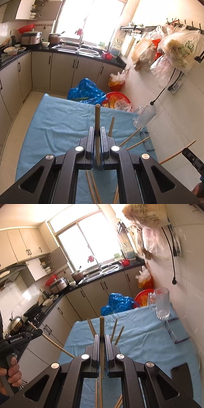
Looking through the camera, the desk at (60,122) is about 42.6 centimeters away.
The z-distance from the camera to the spot at pixel (105,43) is 158.2 centimeters.
Of the spot at pixel (111,164) and the spot at pixel (64,73), nearest the camera position is the spot at pixel (111,164).
